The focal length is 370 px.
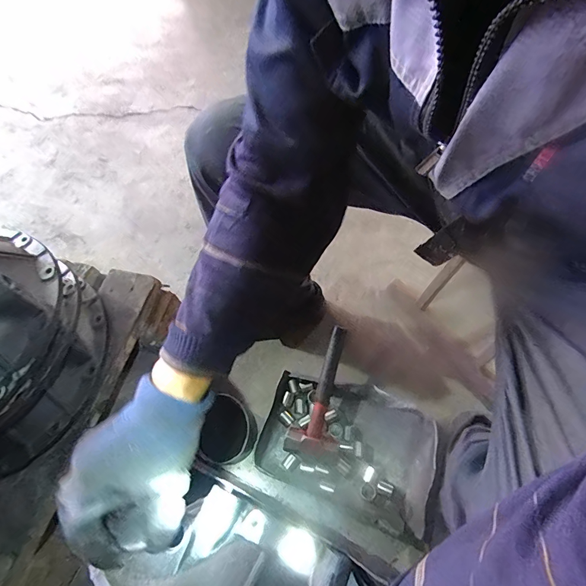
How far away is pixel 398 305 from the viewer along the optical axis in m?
0.831

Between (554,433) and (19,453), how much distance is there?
72.5 cm

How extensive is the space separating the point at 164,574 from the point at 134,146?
115.0cm

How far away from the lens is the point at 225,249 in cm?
33.3

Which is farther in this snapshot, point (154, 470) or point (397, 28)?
point (154, 470)

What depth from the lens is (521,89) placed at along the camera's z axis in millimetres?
154

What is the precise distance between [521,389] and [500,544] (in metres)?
0.178

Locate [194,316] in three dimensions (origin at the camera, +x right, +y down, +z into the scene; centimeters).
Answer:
(-8.7, 2.1, 32.8)

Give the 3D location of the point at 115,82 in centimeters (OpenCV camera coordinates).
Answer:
(-61.6, -73.3, 129.9)

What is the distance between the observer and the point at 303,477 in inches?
26.83

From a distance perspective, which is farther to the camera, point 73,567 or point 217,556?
point 73,567

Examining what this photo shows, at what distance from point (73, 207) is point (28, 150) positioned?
33.8cm

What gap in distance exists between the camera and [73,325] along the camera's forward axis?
606mm

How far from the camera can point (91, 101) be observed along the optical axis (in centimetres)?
127.5

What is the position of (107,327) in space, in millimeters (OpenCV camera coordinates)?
(-344, 63, 693)

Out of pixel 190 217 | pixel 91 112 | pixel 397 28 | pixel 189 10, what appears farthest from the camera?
pixel 189 10

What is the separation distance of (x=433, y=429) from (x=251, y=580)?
42.7cm

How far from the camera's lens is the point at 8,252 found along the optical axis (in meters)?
0.586

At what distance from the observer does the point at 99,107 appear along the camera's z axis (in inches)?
49.35

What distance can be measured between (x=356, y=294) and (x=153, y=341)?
451mm

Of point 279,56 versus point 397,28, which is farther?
point 279,56

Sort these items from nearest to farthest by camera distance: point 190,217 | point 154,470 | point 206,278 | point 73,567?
point 154,470 < point 206,278 < point 73,567 < point 190,217

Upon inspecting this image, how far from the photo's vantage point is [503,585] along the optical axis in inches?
6.43
